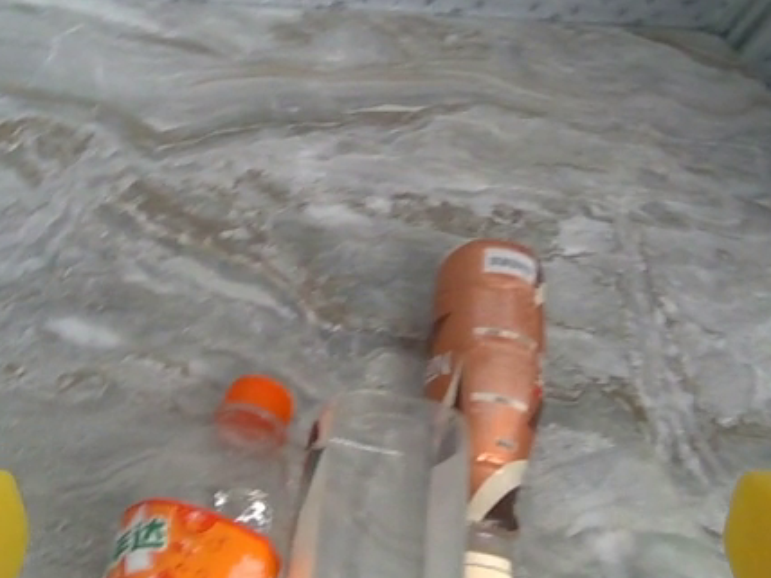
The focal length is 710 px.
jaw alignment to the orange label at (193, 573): Left: 5.7 centimeters and down: 12.2 centimeters.
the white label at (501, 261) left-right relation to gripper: Right.
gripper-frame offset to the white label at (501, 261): Right: 6.3 centimeters, down: 8.3 centimeters and forward: 23.8 centimeters.
